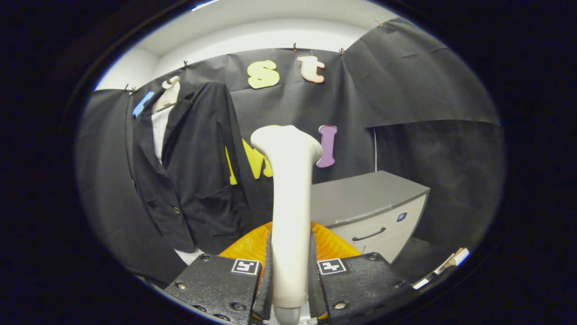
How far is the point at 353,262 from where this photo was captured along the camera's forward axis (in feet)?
0.20

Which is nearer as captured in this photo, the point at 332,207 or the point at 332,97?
the point at 332,207

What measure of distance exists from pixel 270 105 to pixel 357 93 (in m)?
0.58

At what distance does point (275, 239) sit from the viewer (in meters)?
0.10

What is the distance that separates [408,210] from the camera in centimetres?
33.0

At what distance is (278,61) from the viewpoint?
0.72m

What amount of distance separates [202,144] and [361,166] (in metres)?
0.92

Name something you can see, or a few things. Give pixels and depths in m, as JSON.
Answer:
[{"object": "grey cabinet", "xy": [369, 212], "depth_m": 0.322}, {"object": "upright garment steamer", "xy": [288, 198], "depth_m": 0.123}, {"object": "hanging black jacket", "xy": [189, 171], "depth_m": 0.317}]

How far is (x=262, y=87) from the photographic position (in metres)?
0.73

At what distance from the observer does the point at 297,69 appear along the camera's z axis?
2.436 ft

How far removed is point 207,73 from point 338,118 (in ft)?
3.16

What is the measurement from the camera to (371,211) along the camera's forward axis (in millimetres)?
325

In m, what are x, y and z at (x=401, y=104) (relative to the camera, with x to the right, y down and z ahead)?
(0.534, -0.340, 0.497)

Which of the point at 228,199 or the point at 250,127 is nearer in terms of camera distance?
the point at 228,199

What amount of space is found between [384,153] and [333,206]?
0.67 metres

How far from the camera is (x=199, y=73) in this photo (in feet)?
2.06

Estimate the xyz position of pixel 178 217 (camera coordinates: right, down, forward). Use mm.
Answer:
(-341, 182, 302)
